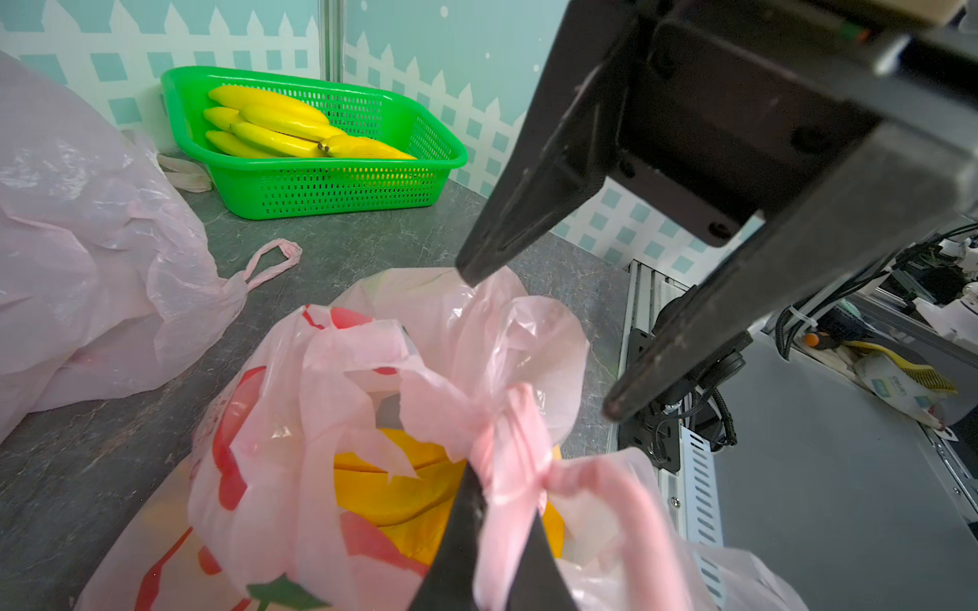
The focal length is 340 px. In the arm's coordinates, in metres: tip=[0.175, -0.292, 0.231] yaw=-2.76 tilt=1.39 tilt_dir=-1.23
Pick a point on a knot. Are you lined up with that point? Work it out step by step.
Knot: at (508, 439)
Going straight down, the gripper lands: below the picture
Offset right in the picture ≈ 0.000 m
Offset up in the picture ≈ 0.005 m
Picture right, in the arm's axes = (cos(yaw), sin(yaw)) = (cos(-2.76), sin(-2.76)) = (-0.928, -0.372)
Picture up, in the arm's axes = (-sin(yaw), cos(yaw)) = (0.372, -0.928)
Move = offset right × picture right + offset up × picture up = 0.000 × (-0.928, -0.372) + 0.005 × (0.372, -0.928) = (0.002, -0.005) m
Target = tip + move = (0.175, -0.292) + (0.002, -0.005) = (0.177, -0.297) m
Distance to move = √(0.002² + (-0.005)²) = 0.005 m
Lined up (within 0.02 m)? 0.005 < 0.02, so yes
